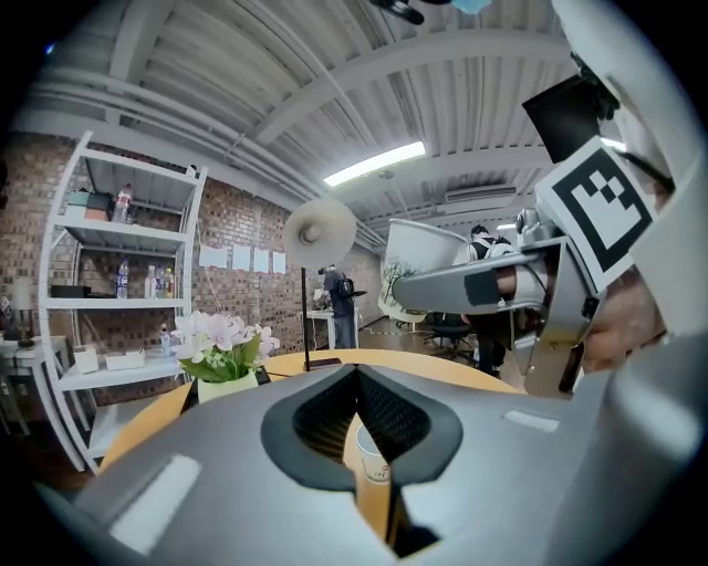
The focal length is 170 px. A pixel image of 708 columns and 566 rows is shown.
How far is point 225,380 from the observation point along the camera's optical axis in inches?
8.68

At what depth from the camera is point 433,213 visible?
327.5 centimetres

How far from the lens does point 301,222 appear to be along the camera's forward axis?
1.017 ft

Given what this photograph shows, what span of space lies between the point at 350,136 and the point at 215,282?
7.503 feet

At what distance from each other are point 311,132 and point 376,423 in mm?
2457

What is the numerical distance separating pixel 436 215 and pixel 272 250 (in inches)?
129.73

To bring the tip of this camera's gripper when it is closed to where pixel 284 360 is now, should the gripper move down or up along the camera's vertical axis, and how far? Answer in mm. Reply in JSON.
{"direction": "down", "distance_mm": 284}

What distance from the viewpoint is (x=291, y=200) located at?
7.861ft

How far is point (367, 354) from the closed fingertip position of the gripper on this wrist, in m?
0.68

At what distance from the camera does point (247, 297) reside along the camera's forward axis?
1.72 meters

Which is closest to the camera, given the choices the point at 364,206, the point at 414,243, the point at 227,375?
the point at 414,243

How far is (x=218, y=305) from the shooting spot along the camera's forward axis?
142.4cm

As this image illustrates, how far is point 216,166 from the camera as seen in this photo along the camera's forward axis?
1.33m

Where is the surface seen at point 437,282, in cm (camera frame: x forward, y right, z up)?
(10.1, 5.5, 0.0)

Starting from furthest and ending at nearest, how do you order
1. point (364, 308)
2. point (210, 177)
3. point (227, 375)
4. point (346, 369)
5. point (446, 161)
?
point (364, 308)
point (446, 161)
point (210, 177)
point (227, 375)
point (346, 369)

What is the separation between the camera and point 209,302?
1346 millimetres

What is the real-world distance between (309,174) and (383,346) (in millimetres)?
3196

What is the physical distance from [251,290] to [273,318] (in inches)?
18.69

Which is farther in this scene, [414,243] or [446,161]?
[446,161]

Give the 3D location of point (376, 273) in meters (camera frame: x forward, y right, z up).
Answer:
(5.484, 0.789, 0.320)

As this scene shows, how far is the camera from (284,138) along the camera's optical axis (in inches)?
62.58

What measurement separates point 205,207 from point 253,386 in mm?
1955

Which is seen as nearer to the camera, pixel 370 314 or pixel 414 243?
pixel 414 243

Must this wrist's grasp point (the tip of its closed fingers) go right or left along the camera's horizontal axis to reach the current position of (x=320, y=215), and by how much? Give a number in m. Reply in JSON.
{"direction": "left", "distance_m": 0.070}

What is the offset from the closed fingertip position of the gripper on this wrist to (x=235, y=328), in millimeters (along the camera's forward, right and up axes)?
(126, -201, -22)

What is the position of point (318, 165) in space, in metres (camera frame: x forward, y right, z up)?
(2.164, -0.521, 1.770)

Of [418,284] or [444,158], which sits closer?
[418,284]
